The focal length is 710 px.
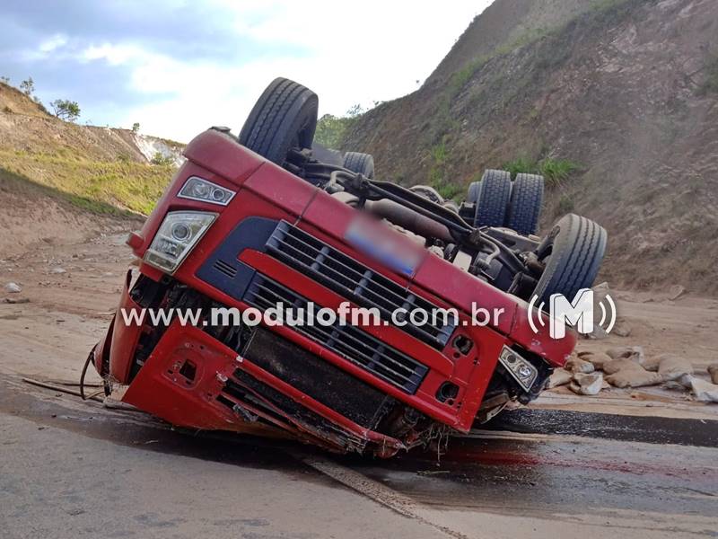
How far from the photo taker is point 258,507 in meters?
2.88

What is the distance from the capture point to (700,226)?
12.6 meters

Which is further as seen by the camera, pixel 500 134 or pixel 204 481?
pixel 500 134

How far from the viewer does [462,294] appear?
10.2 feet

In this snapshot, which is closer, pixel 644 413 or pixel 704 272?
pixel 644 413

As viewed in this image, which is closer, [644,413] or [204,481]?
[204,481]

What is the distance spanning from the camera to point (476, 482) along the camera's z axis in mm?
3588

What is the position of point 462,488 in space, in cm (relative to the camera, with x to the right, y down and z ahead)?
(51, 107, 346)

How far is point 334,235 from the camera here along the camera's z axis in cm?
311

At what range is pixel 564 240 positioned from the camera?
3.81 metres

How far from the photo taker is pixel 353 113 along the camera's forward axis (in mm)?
43906

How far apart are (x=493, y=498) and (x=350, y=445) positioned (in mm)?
738

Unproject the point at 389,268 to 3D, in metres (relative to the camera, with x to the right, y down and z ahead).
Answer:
(0.13, -0.01, 3.11)

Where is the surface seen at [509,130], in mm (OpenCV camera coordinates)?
(4342, -4005, 20484)

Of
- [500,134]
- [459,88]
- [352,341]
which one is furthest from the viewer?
[459,88]

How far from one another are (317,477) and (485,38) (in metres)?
33.1

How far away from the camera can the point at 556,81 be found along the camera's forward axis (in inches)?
787

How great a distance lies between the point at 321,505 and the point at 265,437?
3.35ft

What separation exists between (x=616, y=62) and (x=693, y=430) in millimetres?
15528

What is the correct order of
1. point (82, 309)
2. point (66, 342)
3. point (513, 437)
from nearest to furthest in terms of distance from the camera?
1. point (513, 437)
2. point (66, 342)
3. point (82, 309)

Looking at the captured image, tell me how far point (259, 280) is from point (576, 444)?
251 centimetres

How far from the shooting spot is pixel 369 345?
3.12 metres

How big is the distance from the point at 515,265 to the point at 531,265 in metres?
0.09
